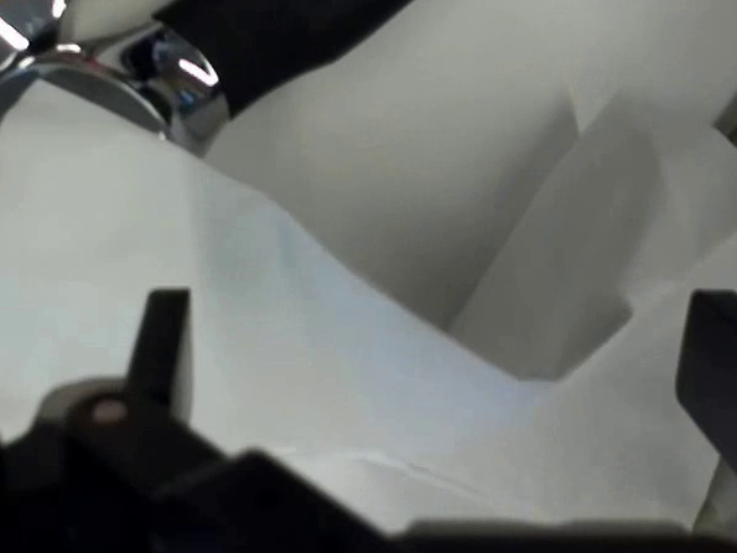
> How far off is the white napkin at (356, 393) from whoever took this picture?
Its depth is about 191 millimetres.
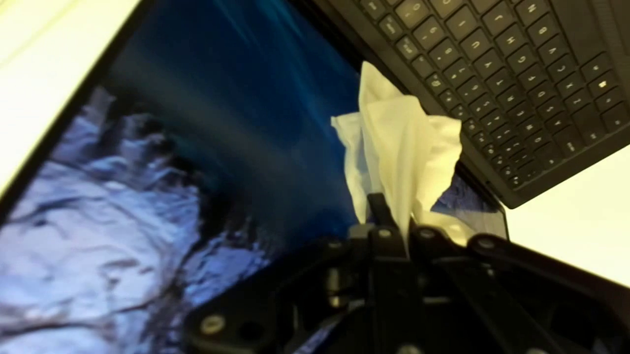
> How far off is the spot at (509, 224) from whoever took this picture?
Its depth is about 390 millimetres.
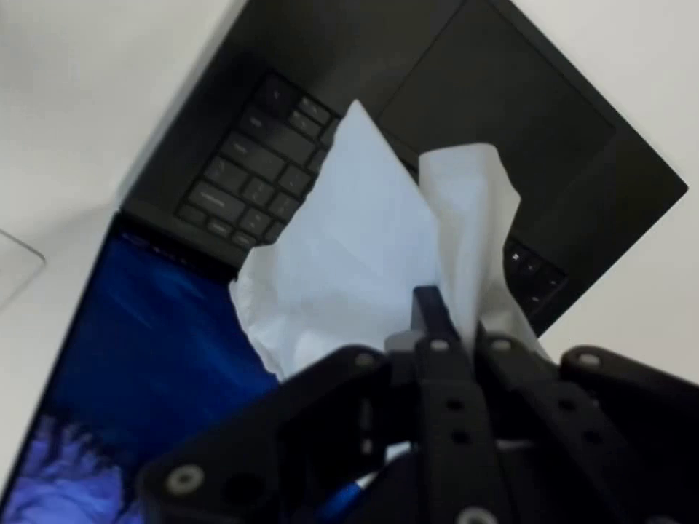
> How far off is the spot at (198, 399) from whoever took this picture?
Its depth is about 318 millimetres.
